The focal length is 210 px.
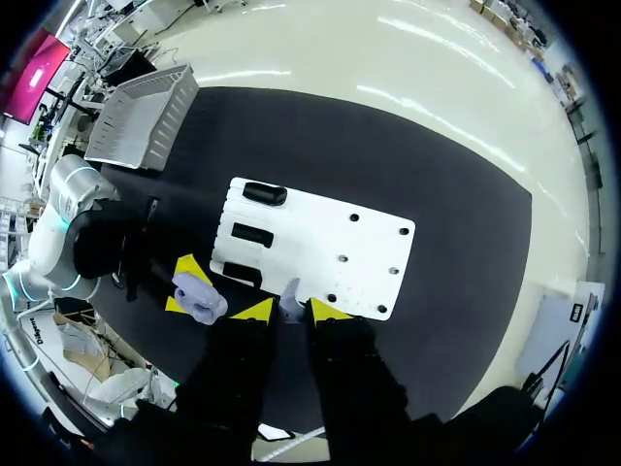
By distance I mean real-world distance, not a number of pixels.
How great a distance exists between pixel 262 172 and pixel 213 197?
0.092 m

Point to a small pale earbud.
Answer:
(289,292)

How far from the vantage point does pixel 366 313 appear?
0.277 m

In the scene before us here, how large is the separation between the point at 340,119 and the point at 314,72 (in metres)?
0.126

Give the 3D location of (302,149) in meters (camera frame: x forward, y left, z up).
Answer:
(0.309, -0.005, 0.123)

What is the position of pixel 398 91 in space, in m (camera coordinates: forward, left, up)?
(0.297, -0.191, 0.259)

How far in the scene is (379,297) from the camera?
276 millimetres

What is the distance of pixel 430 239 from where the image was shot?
0.277m

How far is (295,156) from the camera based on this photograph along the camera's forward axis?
0.309 m

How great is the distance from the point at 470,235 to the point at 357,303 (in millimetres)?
235

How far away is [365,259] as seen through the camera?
11.11 inches

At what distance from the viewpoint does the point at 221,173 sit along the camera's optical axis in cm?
32.1

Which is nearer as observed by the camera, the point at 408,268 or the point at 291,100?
the point at 408,268

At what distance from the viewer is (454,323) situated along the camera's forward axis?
10.20 inches

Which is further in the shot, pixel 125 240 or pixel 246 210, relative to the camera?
pixel 246 210

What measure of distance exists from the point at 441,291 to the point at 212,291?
333 millimetres

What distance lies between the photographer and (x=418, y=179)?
0.285 metres
